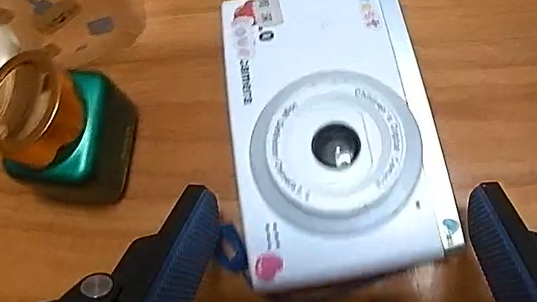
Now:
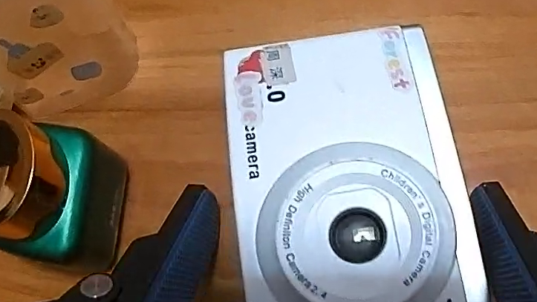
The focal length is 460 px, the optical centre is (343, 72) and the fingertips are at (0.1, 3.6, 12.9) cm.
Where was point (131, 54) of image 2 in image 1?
[139, 14]
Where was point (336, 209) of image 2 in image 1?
[317, 123]
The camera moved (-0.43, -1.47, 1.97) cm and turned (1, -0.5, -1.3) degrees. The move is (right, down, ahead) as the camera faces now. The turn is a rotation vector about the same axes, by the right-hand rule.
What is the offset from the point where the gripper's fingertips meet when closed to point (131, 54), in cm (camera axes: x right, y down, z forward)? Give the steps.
Match in image 1: (139, 14)
Lens distortion: too large to triangulate
Estimated depth ≈ 13.5 cm
Right of the camera ≈ -6.8 cm
Down from the camera ≈ -0.6 cm
Offset = (right, down, depth) - fingertips = (-6.8, -0.6, 13.5) - (0.1, 3.6, 12.9) = (-6.9, -4.2, 0.6) cm
Would closing now pinch that exact spot? no
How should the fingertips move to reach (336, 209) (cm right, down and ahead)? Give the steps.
Match in image 1: (317, 123)
Lens distortion: small
Corrected for the turn = (317, 123) rotated by (-1, 0.5, 1.3) degrees = (320, 131)
Disparity in y = 131 - 209 = -78 px
Pixels from centre = 131 - 72 = 59 px
Depth = (focal length * move down - pixels from centre * move ahead) / disparity = (460 * (-1.47) - 59 * 1.97) / (-78) = (-676.2 - 116.23) / (-78) = -792.43 / (-78) = 10.2 cm
Right of the camera = (x - centre x) * depth / focal length = (336 - 343) * 10.2 / 460 = -0.2 cm
Down from the camera = (y - centre y) * depth / focal length = (209 - 72) * 10.2 / 460 = 3.0 cm
Offset = (right, down, depth) - fingertips = (-0.2, 3.0, 10.2) - (0.1, 3.6, 12.9) = (-0.3, -0.6, -2.7) cm
Would closing now pinch that exact spot? maybe
